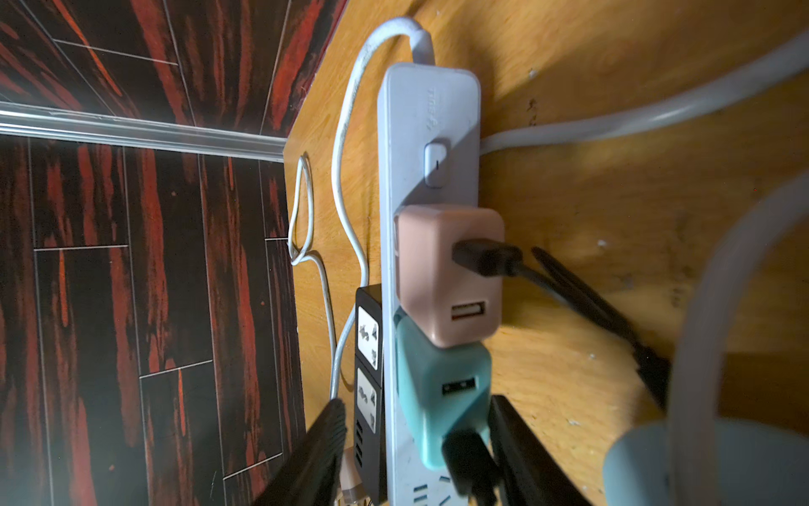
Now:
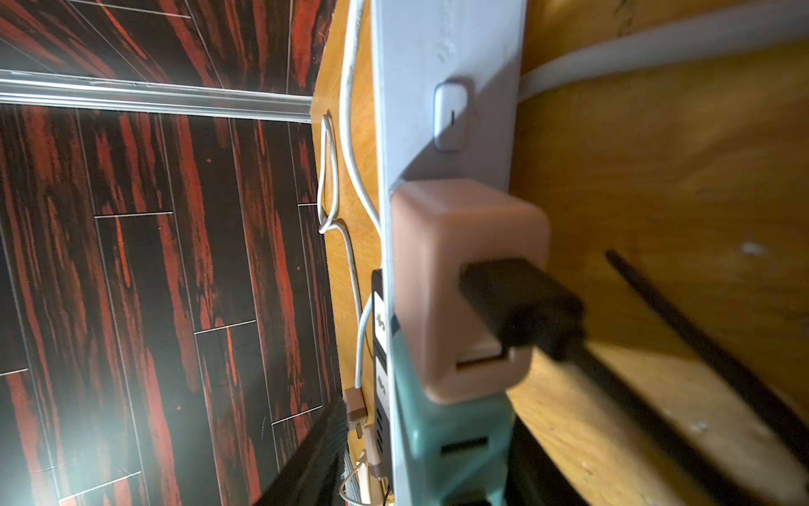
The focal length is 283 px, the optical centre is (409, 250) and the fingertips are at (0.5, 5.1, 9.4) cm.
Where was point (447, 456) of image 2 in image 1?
[446, 396]
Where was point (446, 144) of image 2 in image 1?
[432, 182]
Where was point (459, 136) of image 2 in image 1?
[441, 177]
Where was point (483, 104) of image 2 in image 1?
[456, 156]
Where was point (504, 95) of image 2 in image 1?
[469, 150]
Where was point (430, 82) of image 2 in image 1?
[422, 142]
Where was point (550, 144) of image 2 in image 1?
[495, 185]
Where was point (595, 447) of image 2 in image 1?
[537, 395]
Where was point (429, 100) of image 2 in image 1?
[421, 153]
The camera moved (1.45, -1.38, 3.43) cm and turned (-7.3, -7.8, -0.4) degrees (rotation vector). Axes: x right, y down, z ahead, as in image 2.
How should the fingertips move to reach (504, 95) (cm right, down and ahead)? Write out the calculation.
Same point in image 1: (469, 150)
Lens distortion: small, but non-square pixels can throw off triangulation
Estimated depth ~ 8.0 cm
Right of the camera ~ 2.7 cm
Down from the camera ~ -4.1 cm
From the fingertips = (right, down, depth) - fingertips = (2.7, -4.1, 8.0) - (0.5, 5.1, 9.4) = (2.2, -9.2, -1.4) cm
Between the fingers? no
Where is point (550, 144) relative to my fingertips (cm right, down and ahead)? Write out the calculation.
Same point in image 1: (495, 185)
Lens distortion: small
Without the rotation = (495, 185) rotated by (7.3, 7.8, 0.4) degrees = (544, 142)
Disparity in x = 544 - 550 = -6 px, too small to triangulate
Estimated depth ~ 9.2 cm
Right of the camera ~ 4.6 cm
Down from the camera ~ -3.2 cm
From the fingertips = (right, down, depth) - fingertips = (4.6, -3.2, 9.2) - (0.5, 5.1, 9.4) = (4.1, -8.3, -0.2) cm
Between the fingers? no
